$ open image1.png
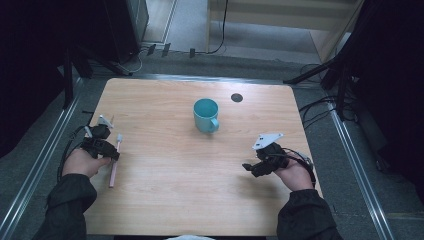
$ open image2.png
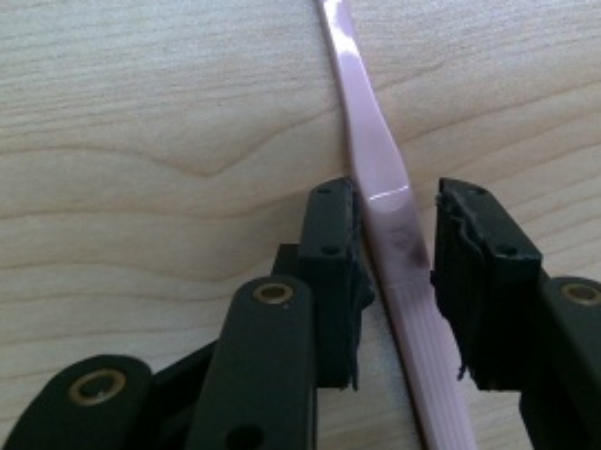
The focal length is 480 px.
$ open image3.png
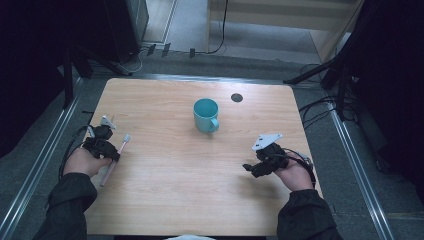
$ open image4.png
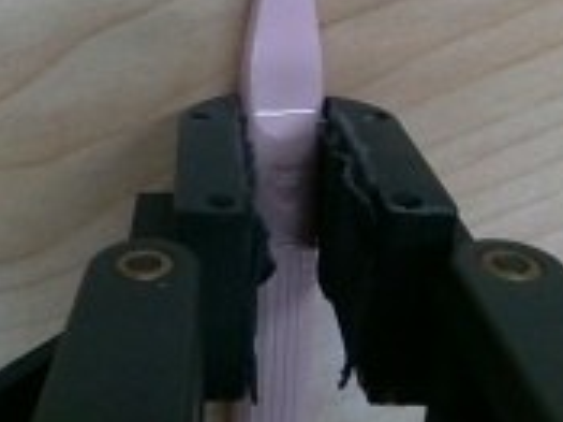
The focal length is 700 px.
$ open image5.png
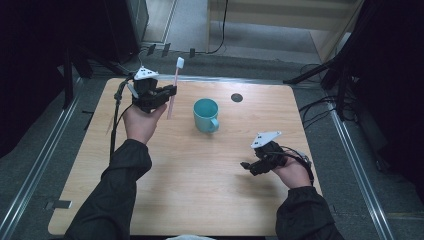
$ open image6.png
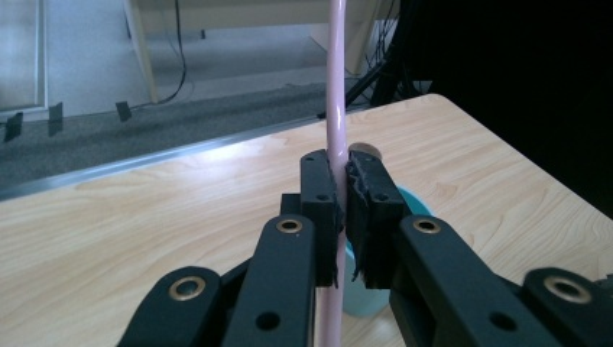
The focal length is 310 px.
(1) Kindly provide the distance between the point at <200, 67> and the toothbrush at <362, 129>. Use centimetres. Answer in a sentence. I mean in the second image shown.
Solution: They're about 3.8 cm apart.
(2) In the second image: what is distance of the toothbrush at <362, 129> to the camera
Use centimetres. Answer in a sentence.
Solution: That's 10.8 cm.
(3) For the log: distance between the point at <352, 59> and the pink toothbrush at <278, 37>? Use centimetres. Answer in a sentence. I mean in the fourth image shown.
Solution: I get 1.6 cm.
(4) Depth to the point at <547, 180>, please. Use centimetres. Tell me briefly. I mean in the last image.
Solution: 48.8 cm or so.
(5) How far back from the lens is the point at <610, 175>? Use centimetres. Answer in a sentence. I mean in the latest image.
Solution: It's about 75.0 cm away.
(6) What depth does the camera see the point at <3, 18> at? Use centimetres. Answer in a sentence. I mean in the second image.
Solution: It's 10.3 cm away.
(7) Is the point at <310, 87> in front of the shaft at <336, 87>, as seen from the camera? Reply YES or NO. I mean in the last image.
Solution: NO
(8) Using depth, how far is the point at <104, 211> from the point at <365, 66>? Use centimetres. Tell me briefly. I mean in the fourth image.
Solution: About 4.6 cm.
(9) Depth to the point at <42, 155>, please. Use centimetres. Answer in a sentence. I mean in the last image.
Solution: That's 114.6 cm.
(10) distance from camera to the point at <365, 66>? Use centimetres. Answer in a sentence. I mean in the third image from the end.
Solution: I'd estimate 10.8 cm.
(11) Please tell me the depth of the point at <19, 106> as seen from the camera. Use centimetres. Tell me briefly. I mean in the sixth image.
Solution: 129.1 cm, roughly.
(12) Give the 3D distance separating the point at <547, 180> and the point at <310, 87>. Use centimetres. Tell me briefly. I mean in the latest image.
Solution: Close to 145.7 cm.
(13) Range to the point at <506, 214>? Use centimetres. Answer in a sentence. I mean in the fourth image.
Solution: The camera is 12.0 cm from the point at <506, 214>.
